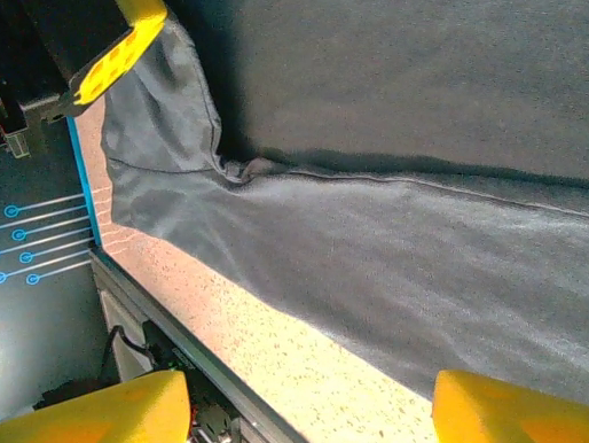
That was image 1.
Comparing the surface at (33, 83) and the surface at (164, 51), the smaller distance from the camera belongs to the surface at (33, 83).
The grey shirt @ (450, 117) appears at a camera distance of seventeen centimetres.
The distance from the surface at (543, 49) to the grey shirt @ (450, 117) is four centimetres.
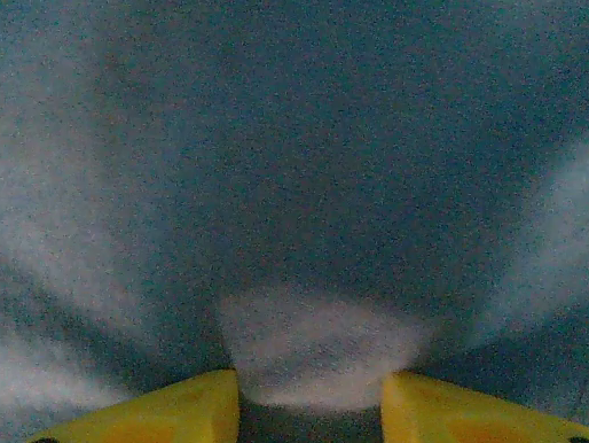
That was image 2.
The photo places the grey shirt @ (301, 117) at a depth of seven centimetres.
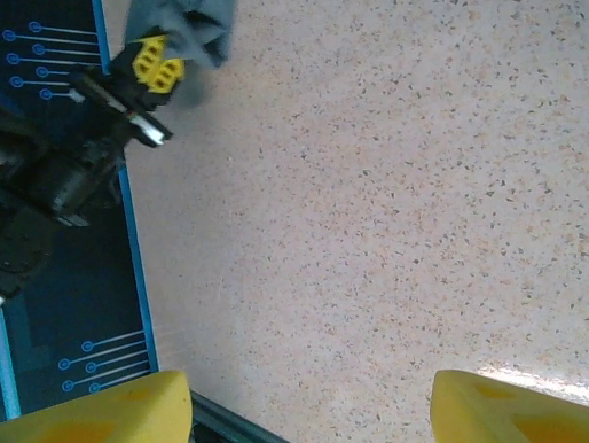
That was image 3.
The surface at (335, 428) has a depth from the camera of forty centimetres.
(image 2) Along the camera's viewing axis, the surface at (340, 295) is eight centimetres out.
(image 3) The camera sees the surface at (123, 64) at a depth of forty-one centimetres.
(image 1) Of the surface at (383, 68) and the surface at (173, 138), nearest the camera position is the surface at (383, 68).
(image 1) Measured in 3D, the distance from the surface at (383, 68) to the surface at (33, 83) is fourteen centimetres.
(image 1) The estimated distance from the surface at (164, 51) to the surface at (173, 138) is seven centimetres.
